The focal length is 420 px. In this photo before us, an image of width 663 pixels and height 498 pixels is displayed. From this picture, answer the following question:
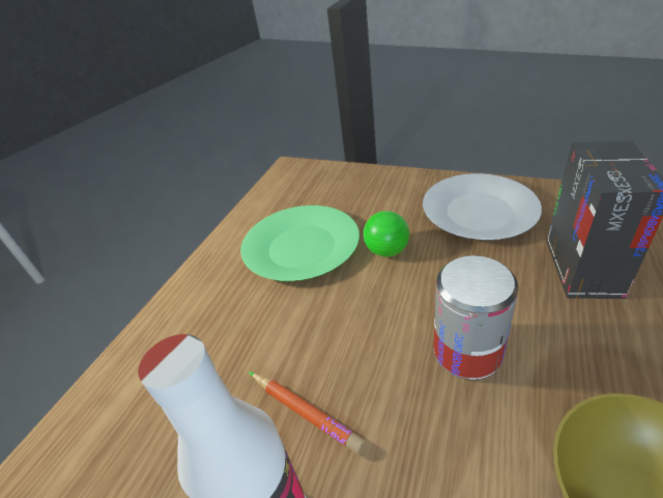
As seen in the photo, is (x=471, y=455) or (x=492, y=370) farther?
(x=492, y=370)

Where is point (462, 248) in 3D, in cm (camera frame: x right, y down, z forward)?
(18.3, -0.1, 57.9)

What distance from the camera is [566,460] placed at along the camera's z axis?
334mm

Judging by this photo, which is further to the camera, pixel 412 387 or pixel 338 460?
pixel 412 387

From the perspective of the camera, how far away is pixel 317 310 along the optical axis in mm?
528

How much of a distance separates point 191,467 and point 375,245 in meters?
0.37

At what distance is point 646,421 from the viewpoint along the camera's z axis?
343 mm

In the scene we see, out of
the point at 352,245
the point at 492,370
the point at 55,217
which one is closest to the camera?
the point at 492,370

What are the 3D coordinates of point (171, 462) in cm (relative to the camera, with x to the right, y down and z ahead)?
(-14.8, 19.8, 40.9)

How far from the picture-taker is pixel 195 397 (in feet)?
0.67

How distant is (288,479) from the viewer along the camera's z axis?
282 mm

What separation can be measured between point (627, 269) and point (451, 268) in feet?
0.72

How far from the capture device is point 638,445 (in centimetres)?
34.4

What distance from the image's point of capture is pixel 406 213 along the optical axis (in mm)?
659

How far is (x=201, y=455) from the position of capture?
9.04 inches

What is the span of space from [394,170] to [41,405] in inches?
46.15

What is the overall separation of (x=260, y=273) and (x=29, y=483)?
302 mm
